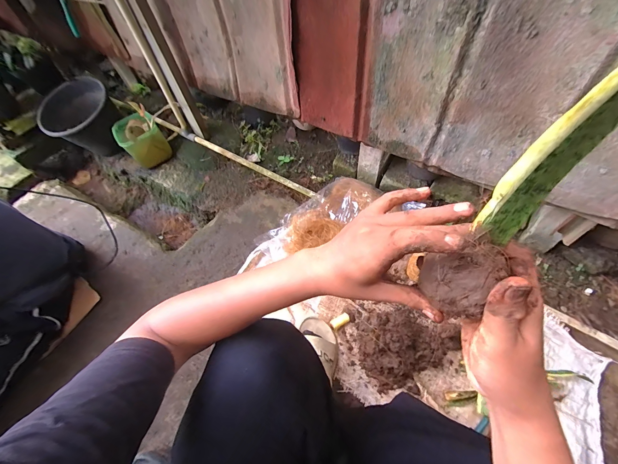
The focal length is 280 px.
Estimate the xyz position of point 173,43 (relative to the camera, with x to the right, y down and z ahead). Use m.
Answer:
(-0.451, -0.627, 0.917)

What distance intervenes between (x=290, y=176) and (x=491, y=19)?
29.46 inches

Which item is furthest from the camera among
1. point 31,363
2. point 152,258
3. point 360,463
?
point 152,258

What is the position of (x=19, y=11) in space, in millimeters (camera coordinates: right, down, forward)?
(-1316, -1000, 1253)

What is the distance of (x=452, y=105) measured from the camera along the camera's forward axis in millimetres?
574

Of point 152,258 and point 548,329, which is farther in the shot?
point 152,258

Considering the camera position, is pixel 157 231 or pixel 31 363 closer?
pixel 31 363

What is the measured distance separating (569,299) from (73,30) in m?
1.52

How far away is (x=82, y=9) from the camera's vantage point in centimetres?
103.6

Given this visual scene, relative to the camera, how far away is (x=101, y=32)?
1110mm

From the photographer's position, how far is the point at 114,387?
0.26m

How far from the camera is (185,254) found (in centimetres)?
90.4

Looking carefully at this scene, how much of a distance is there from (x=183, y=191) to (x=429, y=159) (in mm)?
901

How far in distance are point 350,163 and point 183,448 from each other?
35.50 inches

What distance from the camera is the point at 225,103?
131.0 cm

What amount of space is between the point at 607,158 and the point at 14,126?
1.76 metres

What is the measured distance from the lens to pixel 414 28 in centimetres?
52.3

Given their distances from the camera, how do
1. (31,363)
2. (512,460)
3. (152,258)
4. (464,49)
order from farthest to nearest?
(152,258)
(31,363)
(464,49)
(512,460)

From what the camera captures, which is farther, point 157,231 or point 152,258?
point 157,231

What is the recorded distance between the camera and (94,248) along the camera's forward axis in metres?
0.97

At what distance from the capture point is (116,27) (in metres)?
1.07

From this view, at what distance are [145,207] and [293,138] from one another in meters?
0.73

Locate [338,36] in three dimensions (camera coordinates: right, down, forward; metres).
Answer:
(0.064, -0.427, 0.604)
